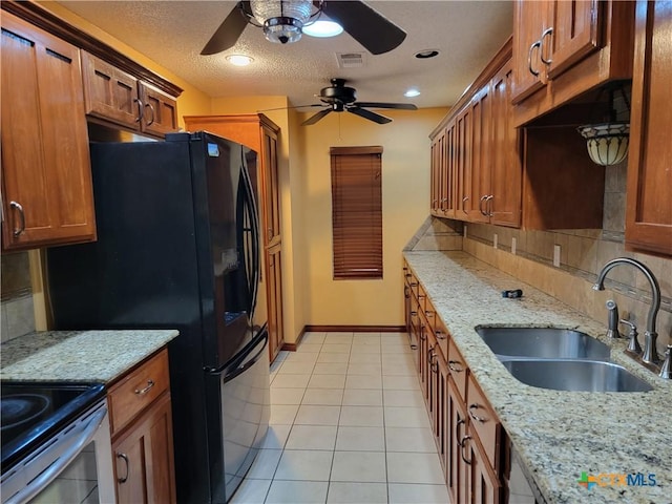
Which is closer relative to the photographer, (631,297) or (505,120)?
(631,297)

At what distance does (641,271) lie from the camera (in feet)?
4.45

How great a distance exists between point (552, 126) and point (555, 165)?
17cm

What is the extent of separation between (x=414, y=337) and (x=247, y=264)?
1.95 meters

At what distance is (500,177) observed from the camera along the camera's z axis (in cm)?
212

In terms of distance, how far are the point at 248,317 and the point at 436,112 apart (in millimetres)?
3385

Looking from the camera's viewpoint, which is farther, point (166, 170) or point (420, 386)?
point (420, 386)

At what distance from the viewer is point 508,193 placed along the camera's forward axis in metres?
2.01

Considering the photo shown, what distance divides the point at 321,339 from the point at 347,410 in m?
1.68

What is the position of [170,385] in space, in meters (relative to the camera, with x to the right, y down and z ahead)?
(-0.78, 0.63, 1.93)

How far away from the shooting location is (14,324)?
5.90 ft

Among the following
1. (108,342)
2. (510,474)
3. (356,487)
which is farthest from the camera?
(356,487)

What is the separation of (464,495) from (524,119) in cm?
151

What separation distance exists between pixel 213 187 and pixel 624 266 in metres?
1.77

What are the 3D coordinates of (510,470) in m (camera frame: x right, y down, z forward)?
(0.45, 0.57, 1.06)

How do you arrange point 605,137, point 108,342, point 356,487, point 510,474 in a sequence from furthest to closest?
point 356,487
point 108,342
point 605,137
point 510,474

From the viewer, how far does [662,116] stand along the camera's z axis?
0.89 m

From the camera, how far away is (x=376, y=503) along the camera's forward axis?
2.04 m

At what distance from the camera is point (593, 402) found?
1.08 meters

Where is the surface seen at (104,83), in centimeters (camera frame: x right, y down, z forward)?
(-106, -77, 188)

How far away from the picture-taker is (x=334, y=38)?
2516 millimetres

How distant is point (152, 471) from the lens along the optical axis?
5.59 feet

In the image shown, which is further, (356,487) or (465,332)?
(356,487)
